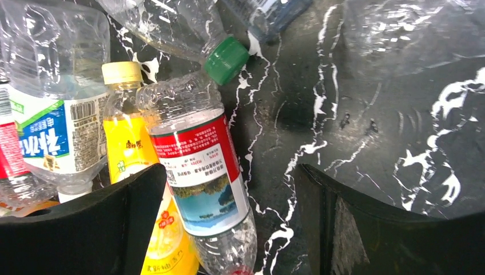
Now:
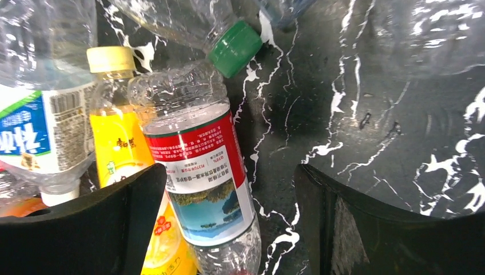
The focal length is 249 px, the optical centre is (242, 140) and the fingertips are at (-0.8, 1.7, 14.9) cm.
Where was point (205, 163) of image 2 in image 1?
[202, 159]
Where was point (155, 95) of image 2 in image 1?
[158, 101]
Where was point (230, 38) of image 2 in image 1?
[221, 51]
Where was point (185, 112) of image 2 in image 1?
[184, 114]
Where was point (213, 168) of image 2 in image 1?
[209, 163]
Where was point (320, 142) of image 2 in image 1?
[307, 142]
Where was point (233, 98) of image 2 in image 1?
[228, 104]
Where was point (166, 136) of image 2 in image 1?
[168, 135]
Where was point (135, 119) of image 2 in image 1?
[142, 123]
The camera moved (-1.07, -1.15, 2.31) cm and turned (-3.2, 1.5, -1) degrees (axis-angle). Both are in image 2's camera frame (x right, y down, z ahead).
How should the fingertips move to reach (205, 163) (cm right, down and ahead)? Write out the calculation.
Match in image 1: (202, 159)
Lens distortion: small
Without the rotation = (202, 159) rotated by (3.2, -1.5, 1) degrees = (195, 144)
Shift in y = 144 - 163 = -19 px
Pixels from centre = 144 - 140 = 4 px
Depth = (focal length × move down - pixels from centre × move ahead) / shift = (249 × (-1.15) - 4 × 2.31) / (-19) = (-286.35 - 9.24) / (-19) = -295.59 / (-19) = 15.6 cm
Right of the camera = (x - centre x) × depth / focal length = (205 - 242) × 15.6 / 249 = -2.3 cm
Down from the camera = (y - centre y) × depth / focal length = (163 - 140) × 15.6 / 249 = 1.4 cm
From the fingertips = (right, down, depth) - fingertips = (-2.3, 1.4, 15.6) - (-0.8, 1.7, 14.9) = (-1.5, -0.3, 0.7) cm
Is that point where the fingertips would close? maybe
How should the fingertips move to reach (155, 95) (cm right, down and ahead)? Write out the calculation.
Match in image 1: (158, 101)
Lens distortion: small, but the point shifts too little to triangulate reliably
Depth by eye ≈ 14.5 cm
Right of the camera = (x - centre x) × depth / focal length = (155 - 242) × 14.5 / 249 = -5.1 cm
Down from the camera = (y - centre y) × depth / focal length = (95 - 140) × 14.5 / 249 = -2.6 cm
From the fingertips = (right, down, depth) - fingertips = (-5.1, -2.6, 14.5) - (-0.8, 1.7, 14.9) = (-4.3, -4.3, -0.4) cm
Is that point where the fingertips would close? no
